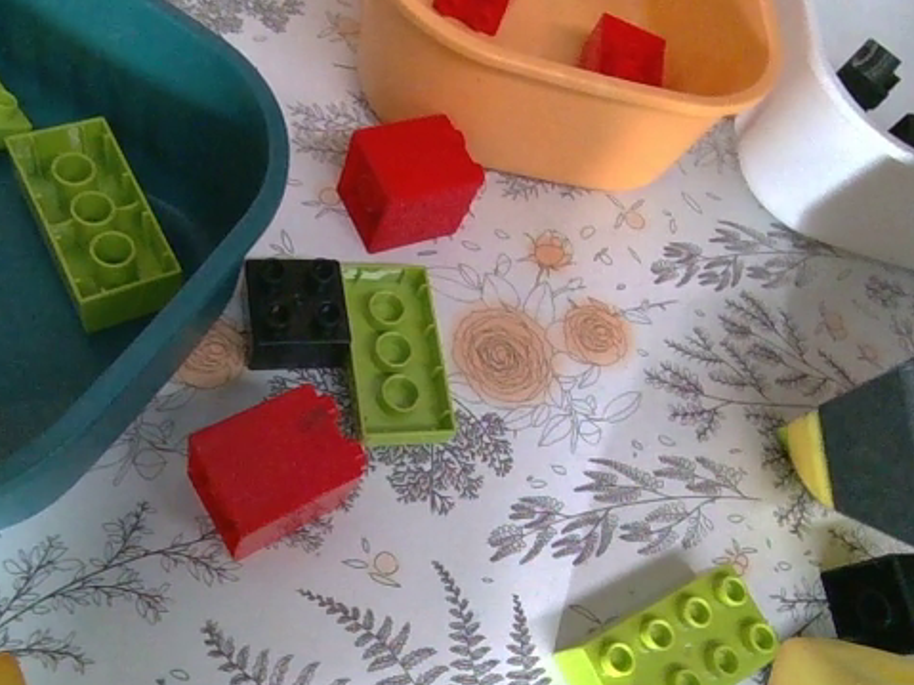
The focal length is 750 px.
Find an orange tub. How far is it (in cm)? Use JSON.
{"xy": [542, 117], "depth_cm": 26.6}
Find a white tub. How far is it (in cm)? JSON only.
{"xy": [823, 163], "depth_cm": 29.9}
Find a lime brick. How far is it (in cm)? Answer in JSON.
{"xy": [670, 659], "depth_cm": 22.2}
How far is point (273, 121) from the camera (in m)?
0.204
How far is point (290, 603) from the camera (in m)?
0.220
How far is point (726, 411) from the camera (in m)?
0.289
